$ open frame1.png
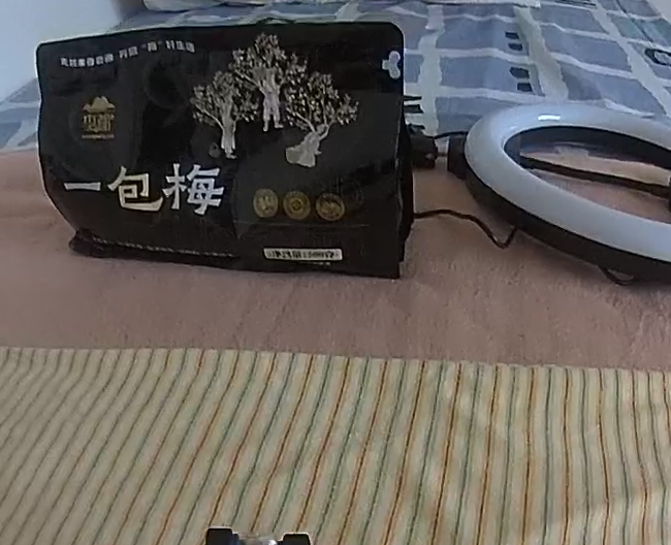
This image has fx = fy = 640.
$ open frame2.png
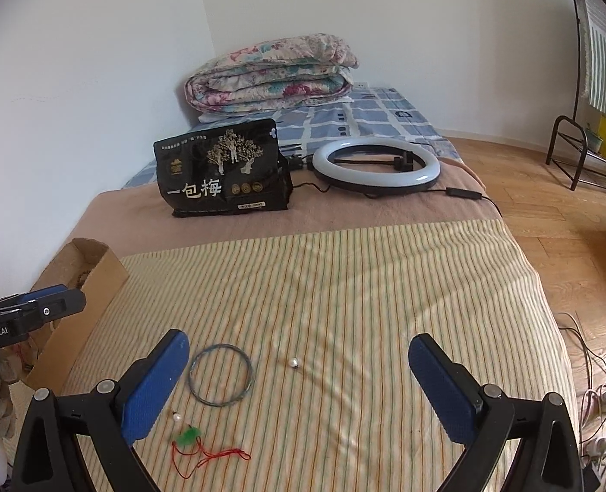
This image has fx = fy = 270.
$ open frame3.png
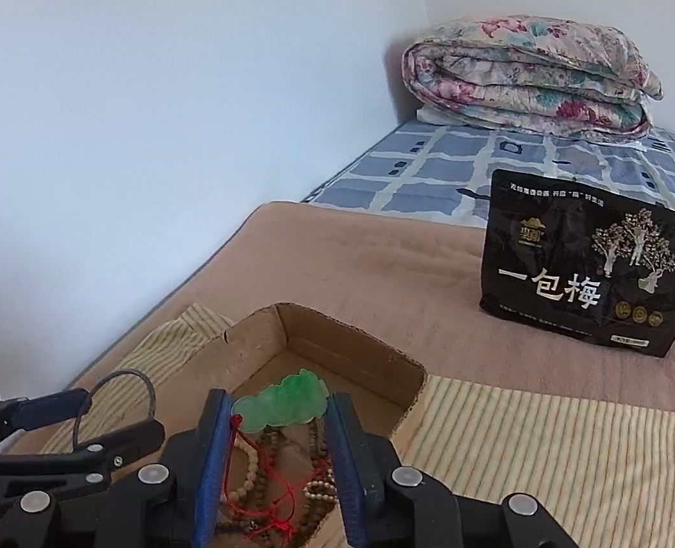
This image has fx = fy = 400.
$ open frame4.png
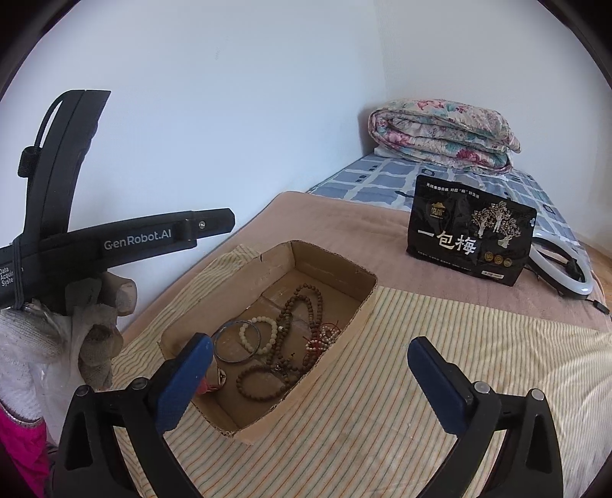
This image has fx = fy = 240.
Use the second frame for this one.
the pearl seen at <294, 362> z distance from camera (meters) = 0.236
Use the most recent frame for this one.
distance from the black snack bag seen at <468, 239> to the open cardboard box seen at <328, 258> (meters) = 0.250
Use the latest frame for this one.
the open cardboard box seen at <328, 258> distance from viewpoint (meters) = 0.346
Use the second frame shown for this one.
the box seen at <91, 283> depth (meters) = 0.285
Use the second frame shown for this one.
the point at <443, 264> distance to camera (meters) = 0.296
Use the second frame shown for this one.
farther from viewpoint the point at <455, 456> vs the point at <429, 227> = point at <429, 227>
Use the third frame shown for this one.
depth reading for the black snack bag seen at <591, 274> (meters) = 0.329
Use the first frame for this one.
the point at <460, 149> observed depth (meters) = 0.472
